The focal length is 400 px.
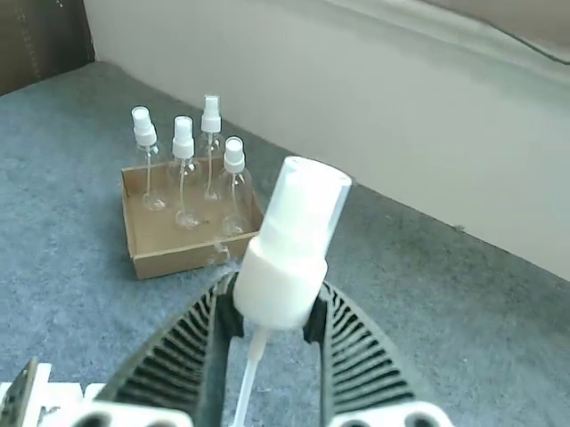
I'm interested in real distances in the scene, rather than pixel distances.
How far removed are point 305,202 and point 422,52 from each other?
42.0 cm

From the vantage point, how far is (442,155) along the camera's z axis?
51.3 centimetres

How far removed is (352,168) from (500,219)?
8.29 inches

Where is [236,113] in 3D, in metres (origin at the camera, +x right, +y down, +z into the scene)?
(-0.097, -0.166, 0.662)

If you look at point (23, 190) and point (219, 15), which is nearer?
point (23, 190)

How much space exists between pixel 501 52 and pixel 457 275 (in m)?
0.263

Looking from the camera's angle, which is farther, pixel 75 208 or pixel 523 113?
pixel 75 208

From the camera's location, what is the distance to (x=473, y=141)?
1.582 ft

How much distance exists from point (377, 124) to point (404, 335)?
10.67 inches

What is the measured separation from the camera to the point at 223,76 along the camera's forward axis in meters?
0.631

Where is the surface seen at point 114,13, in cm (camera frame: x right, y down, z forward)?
(-30.5, -33.8, 67.7)

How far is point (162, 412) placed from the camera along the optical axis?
7.3cm

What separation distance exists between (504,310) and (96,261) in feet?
1.584

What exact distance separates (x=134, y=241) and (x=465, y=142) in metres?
0.412

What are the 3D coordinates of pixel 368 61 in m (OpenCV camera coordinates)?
(0.089, -0.186, 0.492)

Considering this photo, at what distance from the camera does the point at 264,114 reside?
2.068 ft

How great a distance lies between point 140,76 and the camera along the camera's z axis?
2.413 feet

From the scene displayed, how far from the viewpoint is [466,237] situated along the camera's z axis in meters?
0.559

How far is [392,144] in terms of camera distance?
542 millimetres

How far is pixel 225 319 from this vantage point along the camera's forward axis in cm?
10.8

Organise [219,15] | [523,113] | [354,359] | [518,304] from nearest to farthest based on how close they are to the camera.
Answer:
[354,359]
[523,113]
[518,304]
[219,15]

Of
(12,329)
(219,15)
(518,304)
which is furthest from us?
(219,15)

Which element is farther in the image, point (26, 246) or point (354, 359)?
point (26, 246)
